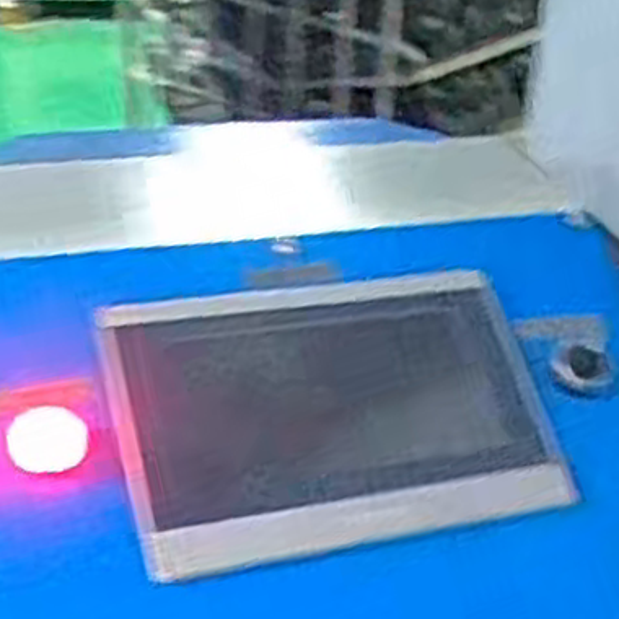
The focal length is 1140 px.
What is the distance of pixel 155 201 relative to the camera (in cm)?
153.4

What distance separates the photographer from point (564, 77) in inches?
64.42

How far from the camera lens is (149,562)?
49.3cm

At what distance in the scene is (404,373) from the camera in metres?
0.568

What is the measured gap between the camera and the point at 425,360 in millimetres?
569

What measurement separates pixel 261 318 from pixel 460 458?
12.2 cm

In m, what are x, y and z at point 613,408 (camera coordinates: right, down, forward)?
(0.154, 0.050, 0.564)

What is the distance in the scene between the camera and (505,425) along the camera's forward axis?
0.555 meters

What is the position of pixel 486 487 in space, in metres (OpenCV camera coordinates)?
(0.085, 0.086, 0.538)

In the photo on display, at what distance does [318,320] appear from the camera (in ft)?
1.900

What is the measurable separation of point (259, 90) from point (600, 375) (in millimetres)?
1922

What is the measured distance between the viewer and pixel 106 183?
1.420m

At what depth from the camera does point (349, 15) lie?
6.903ft

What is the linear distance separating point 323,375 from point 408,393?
0.043m

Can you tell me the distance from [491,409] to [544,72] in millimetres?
1226

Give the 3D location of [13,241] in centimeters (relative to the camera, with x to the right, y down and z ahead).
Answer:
(-34.5, -7.7, 139.8)
